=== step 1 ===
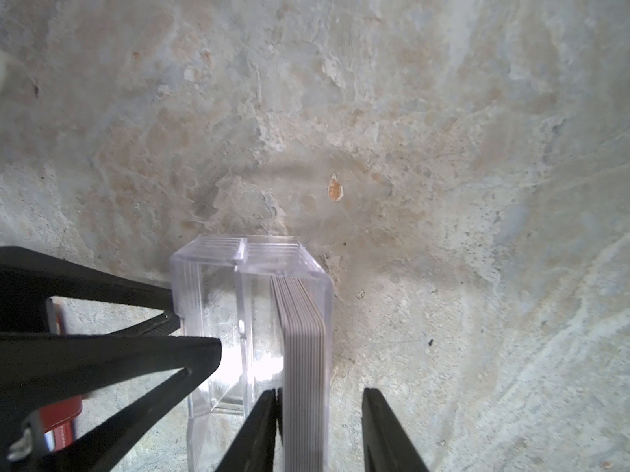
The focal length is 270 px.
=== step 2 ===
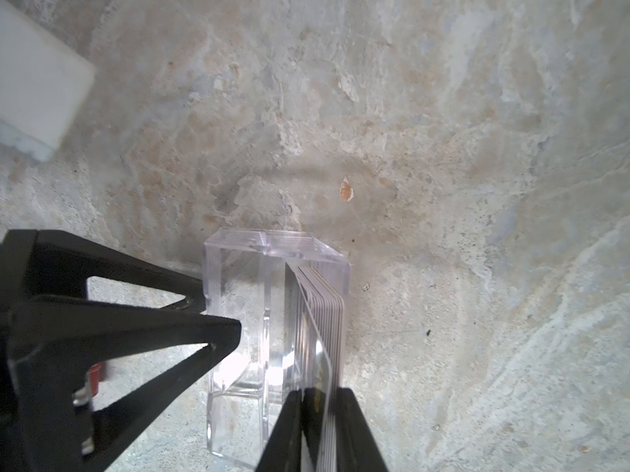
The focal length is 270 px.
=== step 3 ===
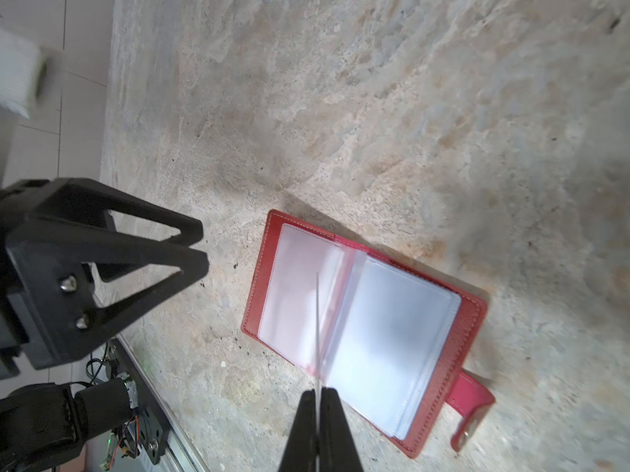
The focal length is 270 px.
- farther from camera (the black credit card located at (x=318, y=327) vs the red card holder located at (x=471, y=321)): The black credit card.
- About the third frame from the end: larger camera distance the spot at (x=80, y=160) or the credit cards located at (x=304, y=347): The spot at (x=80, y=160).
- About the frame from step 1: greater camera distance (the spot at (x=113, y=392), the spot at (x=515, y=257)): The spot at (x=113, y=392).
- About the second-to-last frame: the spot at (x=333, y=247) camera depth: 6 inches.
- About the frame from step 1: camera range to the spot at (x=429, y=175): 5 inches.
